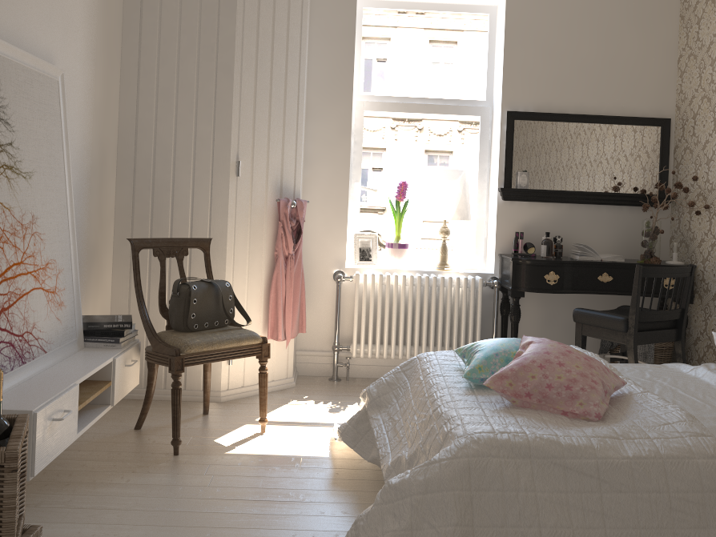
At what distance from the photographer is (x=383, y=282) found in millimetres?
4394

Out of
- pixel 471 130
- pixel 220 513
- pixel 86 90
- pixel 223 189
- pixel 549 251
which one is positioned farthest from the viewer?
pixel 471 130

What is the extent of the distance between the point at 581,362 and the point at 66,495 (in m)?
1.87

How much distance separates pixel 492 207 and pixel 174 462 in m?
2.59

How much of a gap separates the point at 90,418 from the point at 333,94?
2.52 meters

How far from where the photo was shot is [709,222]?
13.3 feet

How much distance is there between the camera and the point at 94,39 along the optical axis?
3.32 m

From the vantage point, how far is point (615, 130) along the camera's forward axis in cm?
446

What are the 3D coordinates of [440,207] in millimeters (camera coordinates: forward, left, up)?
(4423, -516, 383)

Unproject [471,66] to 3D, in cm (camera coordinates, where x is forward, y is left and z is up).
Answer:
(469, -77, 137)

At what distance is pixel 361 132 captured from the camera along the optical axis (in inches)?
184

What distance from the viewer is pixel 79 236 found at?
10.9 ft

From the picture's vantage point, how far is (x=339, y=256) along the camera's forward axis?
4.50m

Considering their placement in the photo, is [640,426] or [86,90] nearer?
[640,426]

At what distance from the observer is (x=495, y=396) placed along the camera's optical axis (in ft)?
7.48

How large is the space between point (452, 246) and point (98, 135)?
7.82 feet

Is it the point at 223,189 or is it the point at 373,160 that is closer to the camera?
the point at 223,189

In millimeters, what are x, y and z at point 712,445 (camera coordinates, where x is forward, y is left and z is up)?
(1842, -902, -448)

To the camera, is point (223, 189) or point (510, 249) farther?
point (510, 249)

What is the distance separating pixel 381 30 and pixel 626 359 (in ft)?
8.50

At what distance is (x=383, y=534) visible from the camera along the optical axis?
175 cm

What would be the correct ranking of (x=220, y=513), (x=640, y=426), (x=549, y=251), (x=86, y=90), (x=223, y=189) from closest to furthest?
(x=640, y=426), (x=220, y=513), (x=86, y=90), (x=223, y=189), (x=549, y=251)

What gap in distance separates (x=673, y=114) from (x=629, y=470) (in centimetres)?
334
